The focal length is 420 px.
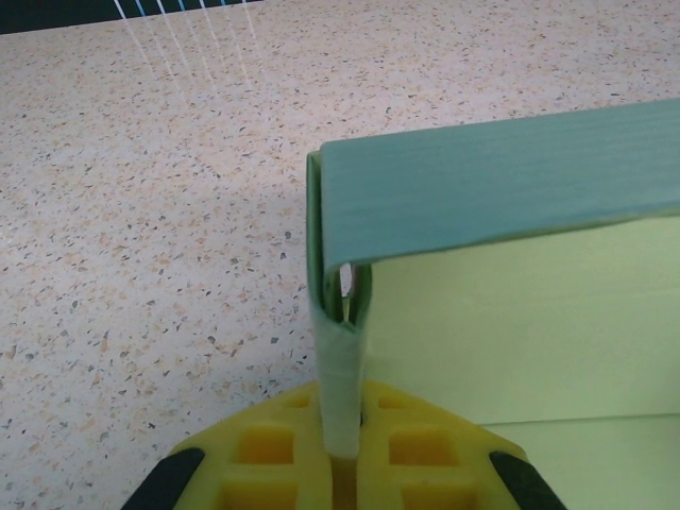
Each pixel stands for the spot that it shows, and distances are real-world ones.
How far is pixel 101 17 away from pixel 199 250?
31.0 centimetres

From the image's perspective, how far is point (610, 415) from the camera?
128mm

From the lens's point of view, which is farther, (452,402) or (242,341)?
(242,341)

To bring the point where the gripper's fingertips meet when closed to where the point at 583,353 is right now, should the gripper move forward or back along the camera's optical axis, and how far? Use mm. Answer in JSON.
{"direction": "forward", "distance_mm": 18}

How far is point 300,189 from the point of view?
0.681 feet

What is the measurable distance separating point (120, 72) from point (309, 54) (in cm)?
14.4

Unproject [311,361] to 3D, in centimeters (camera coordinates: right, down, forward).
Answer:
(-1.0, 4.0, 15.3)

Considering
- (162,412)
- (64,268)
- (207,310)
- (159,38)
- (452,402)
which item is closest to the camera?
(452,402)

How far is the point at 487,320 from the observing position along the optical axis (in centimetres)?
10.1

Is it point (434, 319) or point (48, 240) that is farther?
point (48, 240)

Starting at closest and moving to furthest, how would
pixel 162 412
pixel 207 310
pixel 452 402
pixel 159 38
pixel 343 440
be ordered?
pixel 343 440, pixel 452 402, pixel 162 412, pixel 207 310, pixel 159 38

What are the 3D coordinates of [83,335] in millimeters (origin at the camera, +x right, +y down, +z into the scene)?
(-107, 34, 171)

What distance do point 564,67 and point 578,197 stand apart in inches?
9.56

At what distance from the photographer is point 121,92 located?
0.287 metres

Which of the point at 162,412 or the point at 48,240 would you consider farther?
the point at 48,240

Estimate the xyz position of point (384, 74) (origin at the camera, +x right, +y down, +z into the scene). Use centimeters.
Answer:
(2.8, -11.4, 26.1)

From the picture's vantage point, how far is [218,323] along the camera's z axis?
0.167 meters

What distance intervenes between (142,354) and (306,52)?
0.752 ft

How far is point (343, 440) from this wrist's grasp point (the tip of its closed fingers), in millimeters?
31

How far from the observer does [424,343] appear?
10.5 centimetres

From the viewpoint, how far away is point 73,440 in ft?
0.476

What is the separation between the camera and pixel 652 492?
116 mm

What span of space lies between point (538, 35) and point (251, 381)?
0.277 m

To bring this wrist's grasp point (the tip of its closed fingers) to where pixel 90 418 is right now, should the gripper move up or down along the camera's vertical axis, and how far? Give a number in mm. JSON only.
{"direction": "down", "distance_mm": 26}

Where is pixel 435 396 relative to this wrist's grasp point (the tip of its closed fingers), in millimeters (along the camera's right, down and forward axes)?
(26, 6, 24)

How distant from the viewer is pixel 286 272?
7.02 inches

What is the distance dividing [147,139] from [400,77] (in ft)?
0.527
